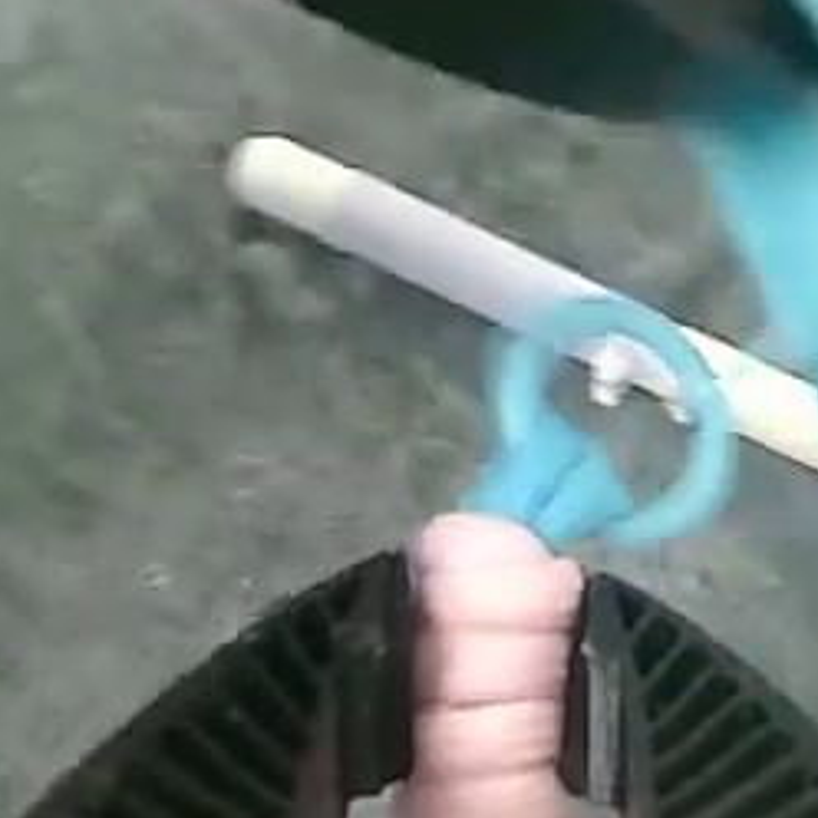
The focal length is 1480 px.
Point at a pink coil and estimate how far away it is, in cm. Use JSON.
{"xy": [483, 806], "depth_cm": 13.1}
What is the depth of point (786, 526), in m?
0.24
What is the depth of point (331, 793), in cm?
11.1
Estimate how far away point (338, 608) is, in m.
0.13
